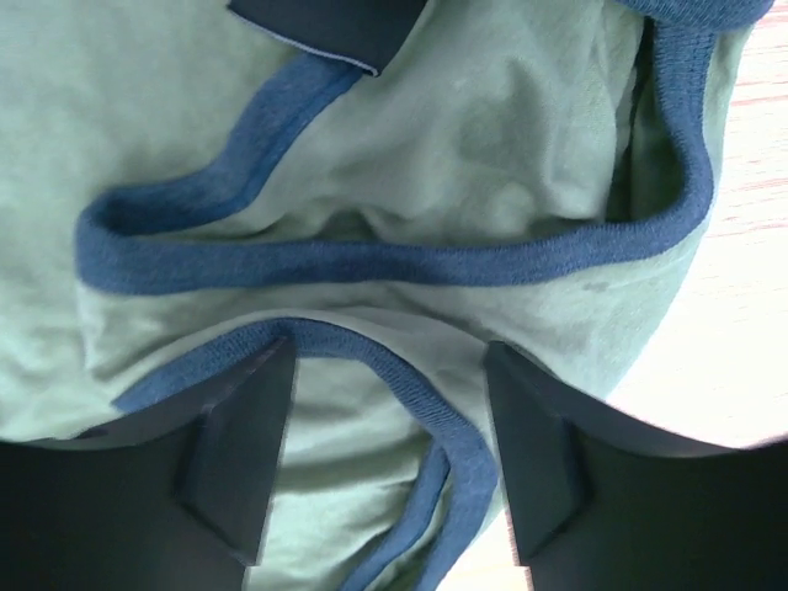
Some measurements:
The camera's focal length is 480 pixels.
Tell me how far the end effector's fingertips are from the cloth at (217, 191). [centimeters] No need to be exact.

About 7cm

